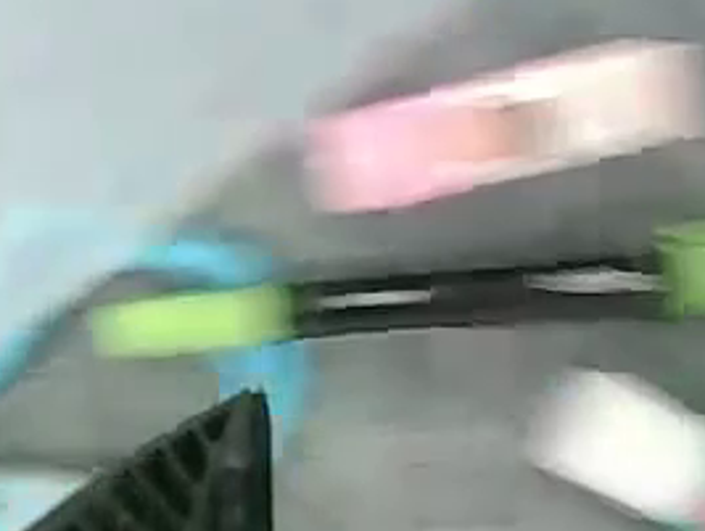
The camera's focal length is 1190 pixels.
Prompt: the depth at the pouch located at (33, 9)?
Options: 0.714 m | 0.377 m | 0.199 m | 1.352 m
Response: 0.199 m

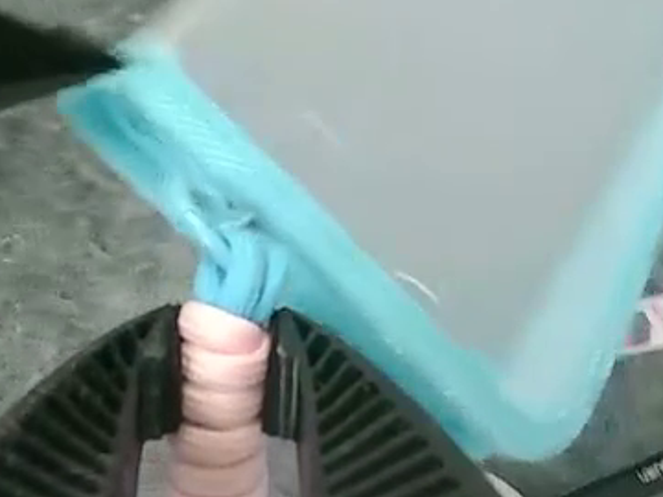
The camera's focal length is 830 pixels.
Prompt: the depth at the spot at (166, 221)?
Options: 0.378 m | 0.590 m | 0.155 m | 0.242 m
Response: 0.242 m

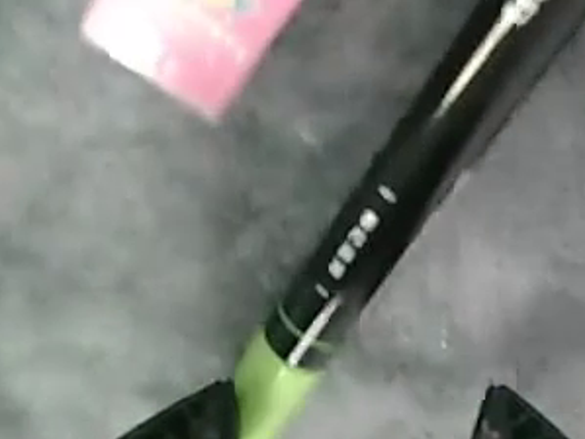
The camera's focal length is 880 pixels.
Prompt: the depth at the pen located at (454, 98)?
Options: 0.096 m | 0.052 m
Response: 0.096 m

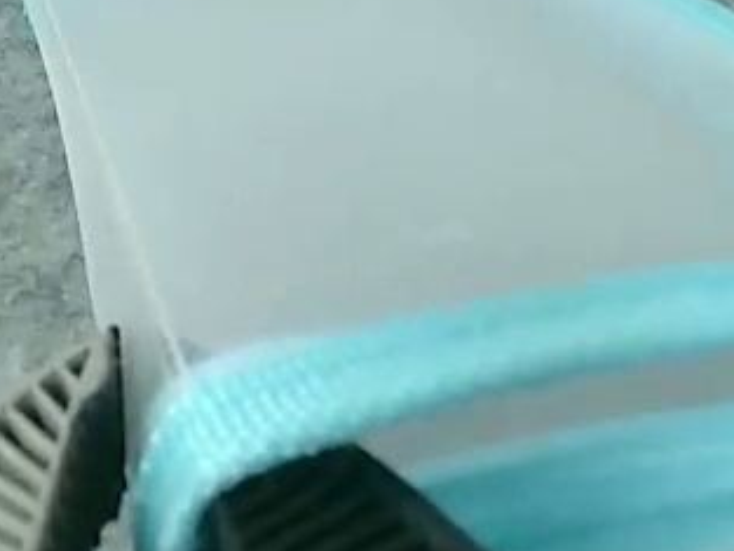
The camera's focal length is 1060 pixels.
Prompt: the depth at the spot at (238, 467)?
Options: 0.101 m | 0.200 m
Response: 0.101 m

